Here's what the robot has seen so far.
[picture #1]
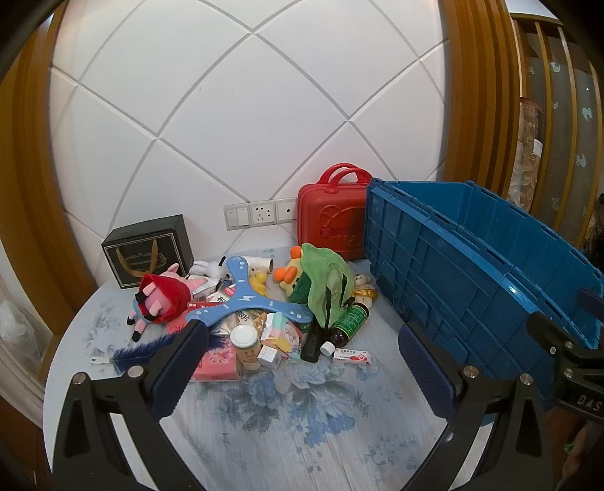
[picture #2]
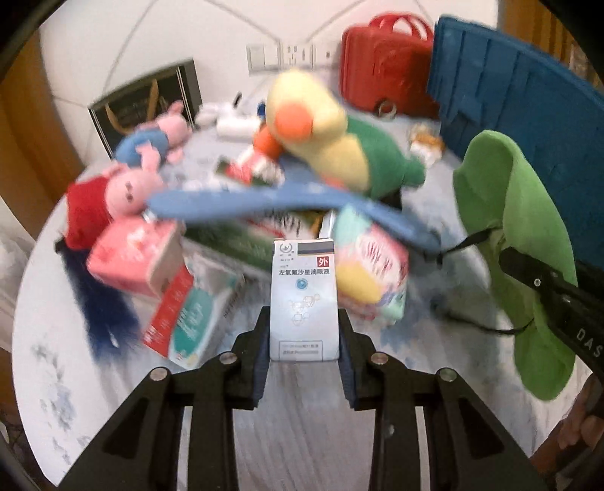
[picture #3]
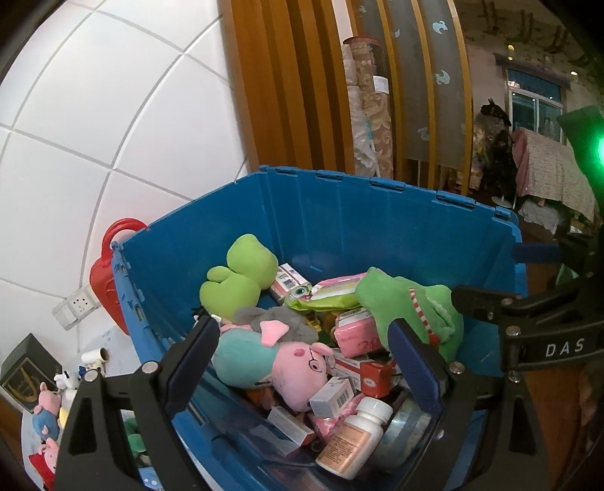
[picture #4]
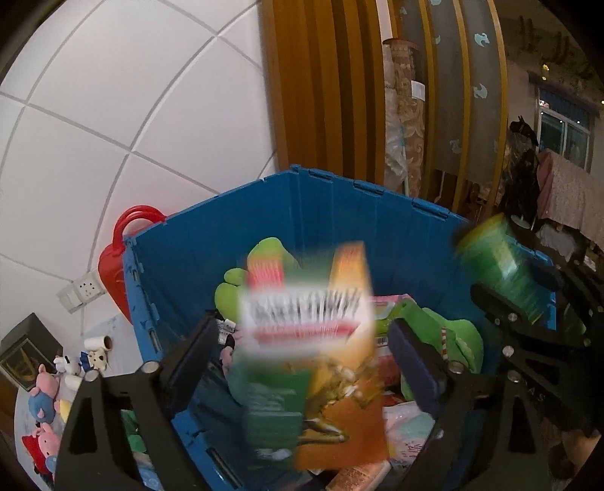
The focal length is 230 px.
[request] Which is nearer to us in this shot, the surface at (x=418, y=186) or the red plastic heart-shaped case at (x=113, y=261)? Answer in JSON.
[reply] {"result": "red plastic heart-shaped case at (x=113, y=261)"}
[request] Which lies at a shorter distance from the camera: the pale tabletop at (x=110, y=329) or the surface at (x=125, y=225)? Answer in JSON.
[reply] {"result": "surface at (x=125, y=225)"}
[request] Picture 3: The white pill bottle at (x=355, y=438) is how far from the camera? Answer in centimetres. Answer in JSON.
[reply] {"result_cm": 19}
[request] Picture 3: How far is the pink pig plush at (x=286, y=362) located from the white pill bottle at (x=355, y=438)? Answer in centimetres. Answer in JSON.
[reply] {"result_cm": 14}
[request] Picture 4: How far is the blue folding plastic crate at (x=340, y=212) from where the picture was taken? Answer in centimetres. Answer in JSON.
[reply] {"result_cm": 45}
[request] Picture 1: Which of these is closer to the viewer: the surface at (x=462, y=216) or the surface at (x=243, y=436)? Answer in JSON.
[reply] {"result": "surface at (x=243, y=436)"}
